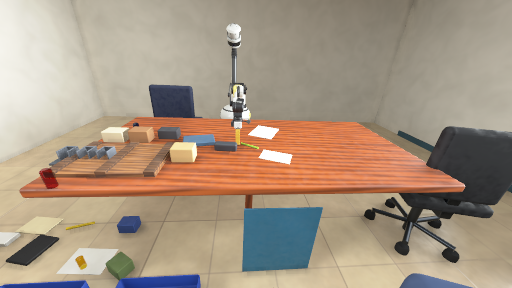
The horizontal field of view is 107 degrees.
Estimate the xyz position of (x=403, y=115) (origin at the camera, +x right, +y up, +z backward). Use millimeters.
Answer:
(2974, 575, -3846)

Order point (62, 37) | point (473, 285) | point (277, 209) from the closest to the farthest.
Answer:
point (277, 209) → point (473, 285) → point (62, 37)

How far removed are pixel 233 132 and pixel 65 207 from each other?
168.9 centimetres

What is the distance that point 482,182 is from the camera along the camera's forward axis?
118.9 cm

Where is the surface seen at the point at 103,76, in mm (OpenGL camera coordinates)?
(-3017, 1335, -3773)

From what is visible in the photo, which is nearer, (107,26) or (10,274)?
(10,274)

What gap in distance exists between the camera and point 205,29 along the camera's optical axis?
357.9 cm

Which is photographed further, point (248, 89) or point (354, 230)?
point (248, 89)

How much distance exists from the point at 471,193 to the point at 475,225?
985 mm

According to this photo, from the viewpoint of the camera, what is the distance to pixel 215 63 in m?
3.838

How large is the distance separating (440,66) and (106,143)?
4635mm

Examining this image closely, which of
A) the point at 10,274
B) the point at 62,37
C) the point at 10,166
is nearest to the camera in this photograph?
the point at 10,274

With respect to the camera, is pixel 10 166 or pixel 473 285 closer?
pixel 473 285

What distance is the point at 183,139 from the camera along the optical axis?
1.354 meters

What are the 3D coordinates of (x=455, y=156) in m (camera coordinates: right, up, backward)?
(1.208, -0.076, -1.155)

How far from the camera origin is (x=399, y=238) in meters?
1.614

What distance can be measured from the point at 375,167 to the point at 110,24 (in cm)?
464.5

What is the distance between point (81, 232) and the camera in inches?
59.45

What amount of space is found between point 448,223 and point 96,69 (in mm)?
5717

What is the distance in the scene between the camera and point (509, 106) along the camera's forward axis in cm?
234.5

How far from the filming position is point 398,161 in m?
1.281

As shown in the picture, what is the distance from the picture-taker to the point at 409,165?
1.238 metres

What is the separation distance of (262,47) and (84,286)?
3.993 m
